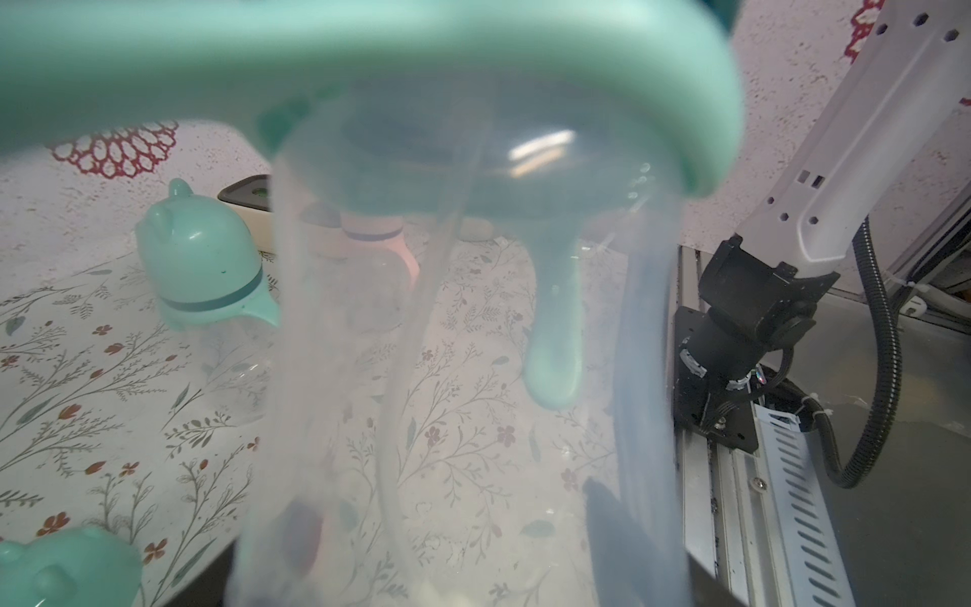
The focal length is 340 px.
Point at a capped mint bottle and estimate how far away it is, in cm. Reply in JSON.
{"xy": [207, 267], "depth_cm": 21.1}
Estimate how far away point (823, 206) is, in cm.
24.7
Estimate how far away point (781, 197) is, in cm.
26.7
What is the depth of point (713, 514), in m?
0.282
